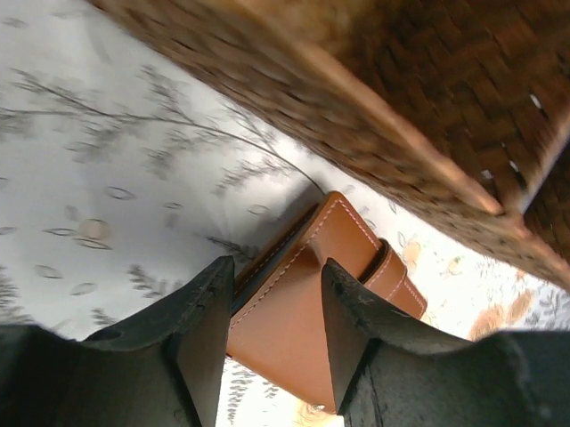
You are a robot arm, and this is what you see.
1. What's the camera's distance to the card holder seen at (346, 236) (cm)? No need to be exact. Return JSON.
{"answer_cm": 16}
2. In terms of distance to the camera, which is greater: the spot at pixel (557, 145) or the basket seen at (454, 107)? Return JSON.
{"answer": "basket seen at (454, 107)"}
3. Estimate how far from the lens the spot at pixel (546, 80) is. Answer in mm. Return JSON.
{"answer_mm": 97}
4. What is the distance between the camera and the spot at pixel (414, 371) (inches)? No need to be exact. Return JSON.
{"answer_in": 2}
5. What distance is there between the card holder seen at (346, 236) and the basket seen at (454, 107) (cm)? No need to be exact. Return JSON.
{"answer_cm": 7}
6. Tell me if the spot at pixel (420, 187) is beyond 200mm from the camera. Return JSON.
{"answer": false}
